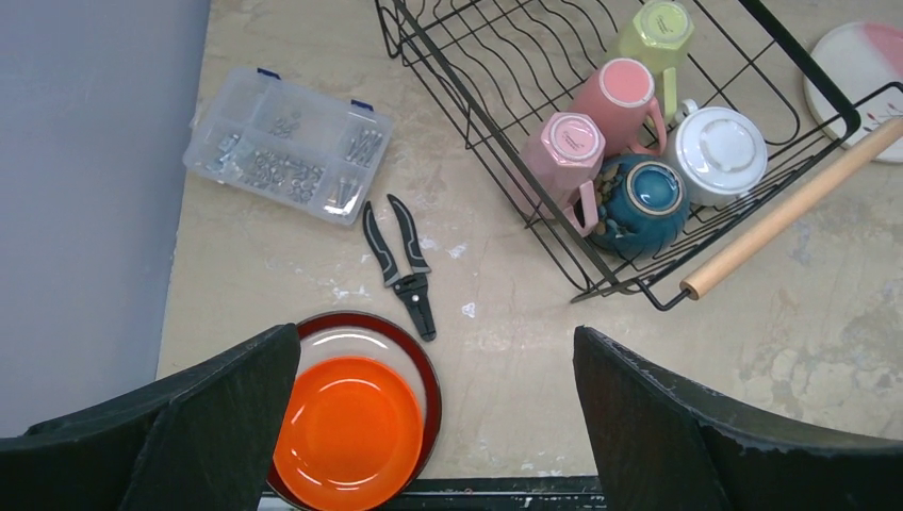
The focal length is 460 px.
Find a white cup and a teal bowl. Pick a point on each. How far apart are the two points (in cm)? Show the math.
White cup: at (716, 151), depth ≈ 50.2 cm
Teal bowl: at (641, 191), depth ≈ 47.3 cm
Gap in the image plane ≈ 10.6 cm
Depth gap = 50.2 − 47.3 = 2.9 cm
Straight-line distance = √(gap in the image plane² + depth gap²) = √(10.6² + 2.9²) = 11.0 cm
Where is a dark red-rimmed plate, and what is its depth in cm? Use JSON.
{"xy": [333, 319], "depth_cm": 49.5}
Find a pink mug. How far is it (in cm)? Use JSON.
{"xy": [616, 96], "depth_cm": 46.0}
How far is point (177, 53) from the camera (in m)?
0.55
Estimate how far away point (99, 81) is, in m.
0.43
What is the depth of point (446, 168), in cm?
56.2
